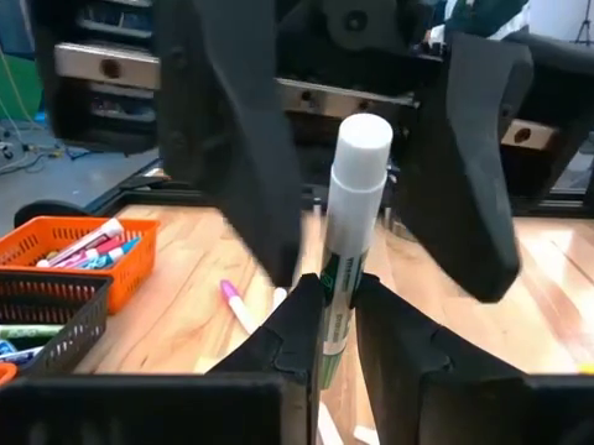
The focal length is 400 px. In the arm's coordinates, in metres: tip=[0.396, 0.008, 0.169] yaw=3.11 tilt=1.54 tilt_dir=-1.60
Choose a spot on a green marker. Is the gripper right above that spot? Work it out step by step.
Green marker: pixel (350, 223)
Where the gripper would land: (341, 301)
Offset right in the image ≈ 0.001 m
Offset up in the image ≈ -0.012 m (measured parallel to the ground, though from here the point appears above the landing spot)
Image right, in the arm's axes = (cos(yaw), sin(yaw)) = (cos(3.11), sin(3.11)) = (-1.000, 0.032)
Image up, in the arm's axes = (-sin(yaw), cos(yaw)) = (-0.032, -1.000)
Move = offset right × image right + offset up × image up = 0.001 × (-1.000, 0.032) + (-0.012) × (-0.032, -1.000) = (-0.001, 0.012) m
New position = tip + move = (0.396, 0.008) + (-0.001, 0.012) = (0.395, 0.020) m
Length of the move = √((-0.001)² + 0.012²) = 0.012 m
Lined up (within 0.02 m)? 0.012 < 0.02, so yes
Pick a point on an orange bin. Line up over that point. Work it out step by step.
Orange bin: pixel (73, 252)
Where the gripper would land: (341, 301)
Offset right in the image ≈ -0.261 m
Offset up in the image ≈ 0.286 m
Image right, in the arm's axes = (cos(yaw), sin(yaw)) = (cos(3.11), sin(3.11)) = (-1.000, 0.032)
Image up, in the arm's axes = (-sin(yaw), cos(yaw)) = (-0.032, -1.000)
Move = offset right × image right + offset up × image up = -0.261 × (-1.000, 0.032) + 0.286 × (-0.032, -1.000) = (0.252, -0.294) m
New position = tip + move = (0.396, 0.008) + (0.252, -0.294) = (0.648, -0.286) m
Length of the move = √(0.252² + (-0.294)²) = 0.387 m
Lined up already (within 0.02 m)? 0.387 ≥ 0.02, so no
